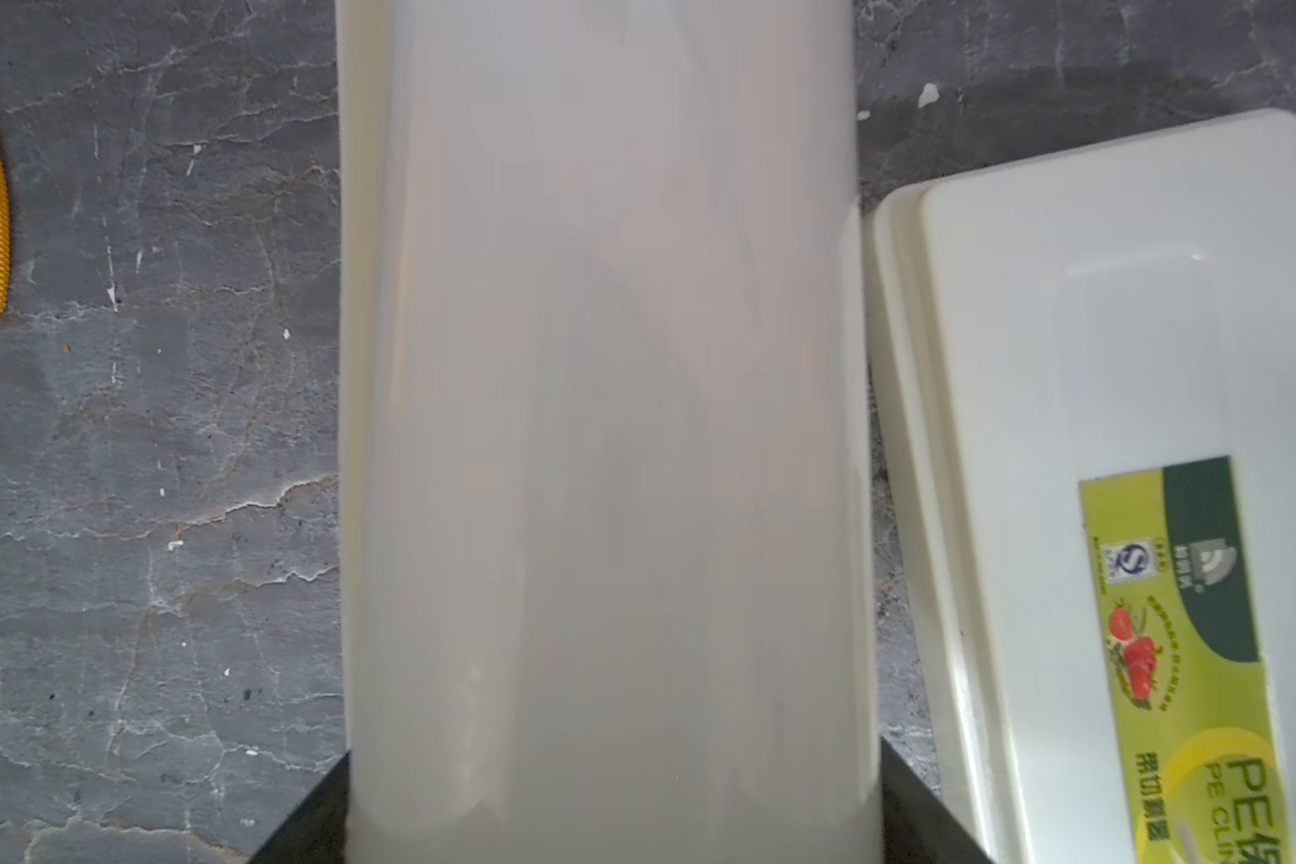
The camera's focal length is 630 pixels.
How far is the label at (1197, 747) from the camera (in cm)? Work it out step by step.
Physical span ≈ 3.0 cm
Edges: (1122, 760), (1272, 735)
Span in pixels = √((1272 − 1122)² + (760 − 735)²) = 152 px
Distance = focal length × physical span ÷ span in pixels = 630 × 3.0 ÷ 152 = 12.4 cm
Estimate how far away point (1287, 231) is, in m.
0.12
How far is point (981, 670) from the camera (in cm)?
13.1
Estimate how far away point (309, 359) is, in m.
0.17
